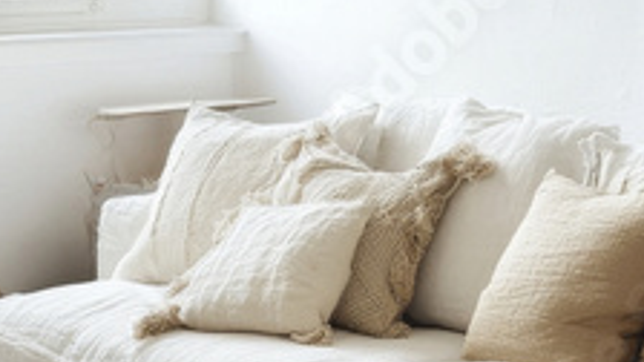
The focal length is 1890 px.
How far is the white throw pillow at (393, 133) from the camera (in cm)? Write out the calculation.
Opposite edges: (323, 114), (441, 122)
Physical size ≈ 29.9 cm
Size in the image = √((441 − 323)² + (122 − 114)²) = 118 px
Depth = focal length × physical size ÷ size in the image = 1890 × 29.9 ÷ 118 = 478.9 cm
